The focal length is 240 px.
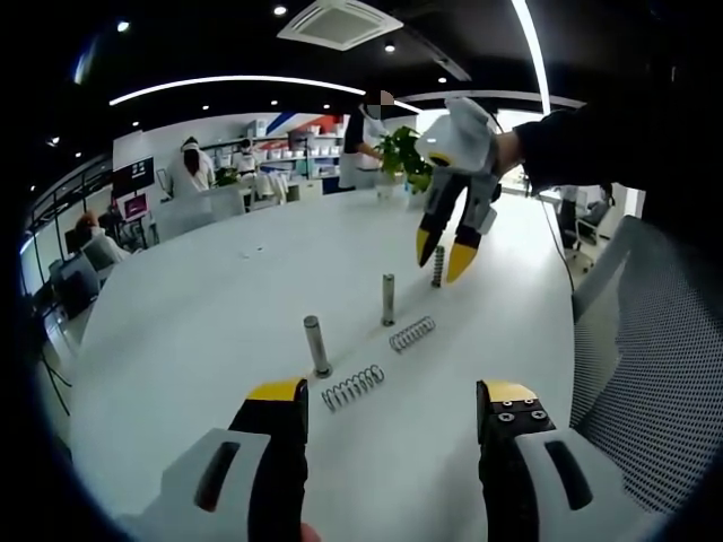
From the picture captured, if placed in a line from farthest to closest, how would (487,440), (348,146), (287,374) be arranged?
(348,146), (287,374), (487,440)

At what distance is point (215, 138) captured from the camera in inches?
105.15

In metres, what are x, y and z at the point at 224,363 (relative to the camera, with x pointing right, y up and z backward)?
(-0.158, -0.086, -0.191)

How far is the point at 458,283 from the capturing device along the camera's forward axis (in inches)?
13.56

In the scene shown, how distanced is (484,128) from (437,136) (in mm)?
49

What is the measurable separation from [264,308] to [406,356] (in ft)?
0.625

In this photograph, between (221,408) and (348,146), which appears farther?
(348,146)

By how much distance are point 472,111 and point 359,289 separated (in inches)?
10.39

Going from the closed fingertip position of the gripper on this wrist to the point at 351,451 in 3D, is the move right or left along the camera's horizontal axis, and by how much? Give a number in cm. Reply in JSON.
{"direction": "left", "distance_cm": 2.3}

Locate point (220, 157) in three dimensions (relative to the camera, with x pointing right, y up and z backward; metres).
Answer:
(-2.559, 1.928, -2.813)

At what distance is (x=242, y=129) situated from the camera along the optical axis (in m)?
2.949

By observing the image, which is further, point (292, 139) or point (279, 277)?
point (292, 139)

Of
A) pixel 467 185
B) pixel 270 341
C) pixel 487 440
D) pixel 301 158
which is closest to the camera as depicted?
pixel 487 440

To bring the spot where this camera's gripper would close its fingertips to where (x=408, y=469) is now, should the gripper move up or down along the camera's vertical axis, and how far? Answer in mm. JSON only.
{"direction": "down", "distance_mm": 66}

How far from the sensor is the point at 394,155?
808mm

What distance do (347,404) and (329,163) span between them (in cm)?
448.5

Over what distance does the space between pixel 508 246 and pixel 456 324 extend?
35.8 cm

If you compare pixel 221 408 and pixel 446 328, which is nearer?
pixel 221 408

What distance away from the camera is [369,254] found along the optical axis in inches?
17.90

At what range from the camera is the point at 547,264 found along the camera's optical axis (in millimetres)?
416

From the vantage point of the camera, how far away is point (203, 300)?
29.3 cm

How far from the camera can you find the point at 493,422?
6.8 centimetres

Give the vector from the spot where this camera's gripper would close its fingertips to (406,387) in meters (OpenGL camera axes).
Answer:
(0.018, -0.033, -0.067)

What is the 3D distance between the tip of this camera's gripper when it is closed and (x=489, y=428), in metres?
0.059

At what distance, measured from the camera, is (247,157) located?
2.838 meters

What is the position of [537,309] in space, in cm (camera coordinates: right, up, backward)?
(21.6, -4.4, -27.6)

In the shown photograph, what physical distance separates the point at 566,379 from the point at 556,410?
1.72 inches
